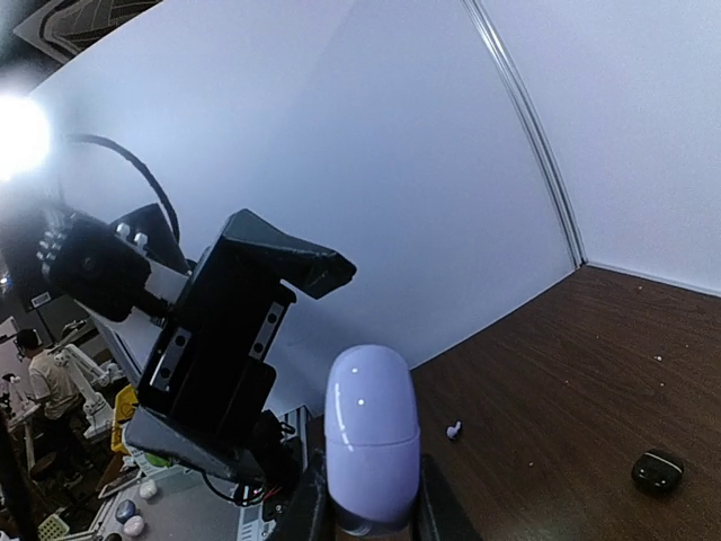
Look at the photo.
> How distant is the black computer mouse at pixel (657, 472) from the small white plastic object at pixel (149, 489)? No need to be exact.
880 millimeters.
